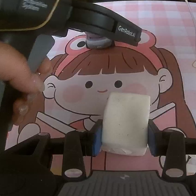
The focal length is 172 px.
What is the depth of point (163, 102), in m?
0.19
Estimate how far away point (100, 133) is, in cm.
11.8
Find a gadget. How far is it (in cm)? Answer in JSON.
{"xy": [96, 42], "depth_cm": 23.0}
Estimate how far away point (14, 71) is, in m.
0.09
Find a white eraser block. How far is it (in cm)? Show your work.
Pixel: (127, 122)
Endpoints: (123, 154), (128, 92)
Size in the image = √((128 − 123)² + (154 − 92)²) = 62 px
Actual size ≈ 5.1 cm
Distance = focal length × actual size ÷ size in the image = 172 × 5.1 ÷ 62 = 14.1 cm
